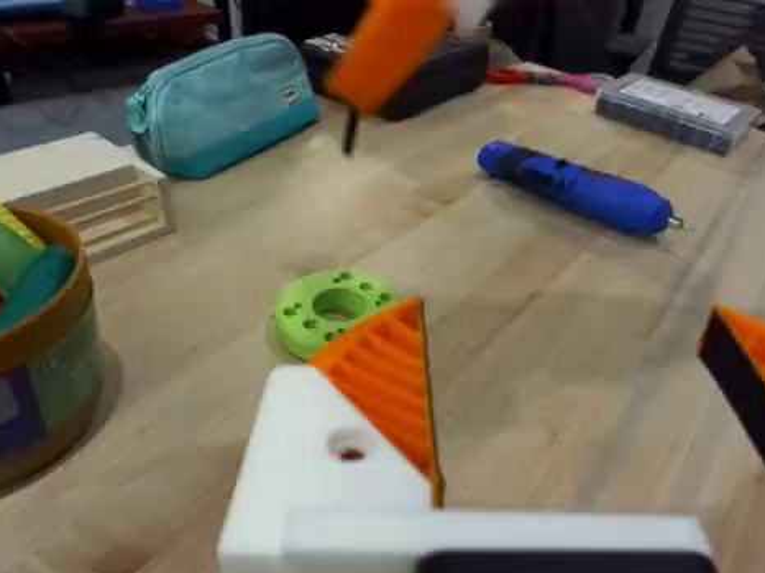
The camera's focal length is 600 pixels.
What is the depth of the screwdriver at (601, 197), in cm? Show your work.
Actual size: about 22.5 cm
Edges: (479, 156), (689, 227)
Size in pixels = sqrt((689 - 479)^2 + (227 - 156)^2) = 222 px
Depth = focal length * actual size / size in pixels = 600 * 22.5 / 222 = 60.8 cm
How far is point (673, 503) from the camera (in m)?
0.341
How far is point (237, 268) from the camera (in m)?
0.473
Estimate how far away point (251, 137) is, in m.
0.621
